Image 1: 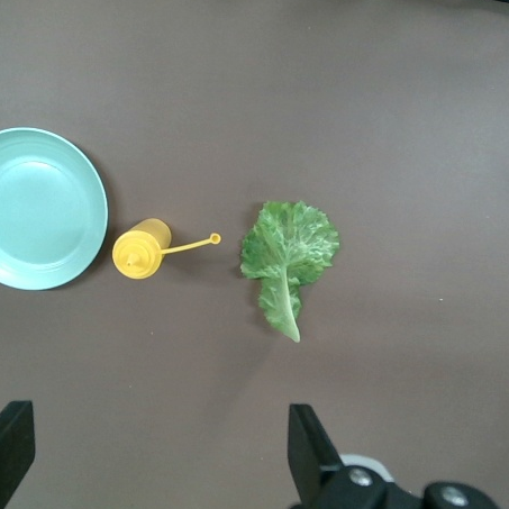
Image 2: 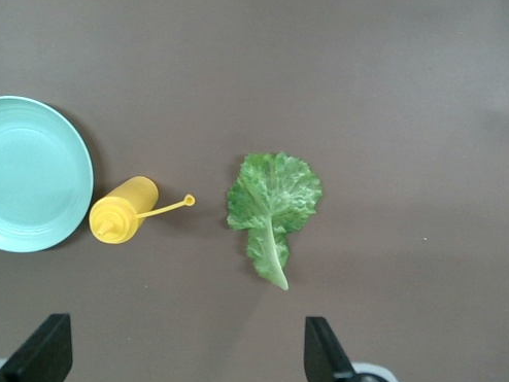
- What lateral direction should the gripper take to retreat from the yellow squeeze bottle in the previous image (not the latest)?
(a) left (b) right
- b
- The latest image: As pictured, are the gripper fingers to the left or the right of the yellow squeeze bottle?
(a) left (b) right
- b
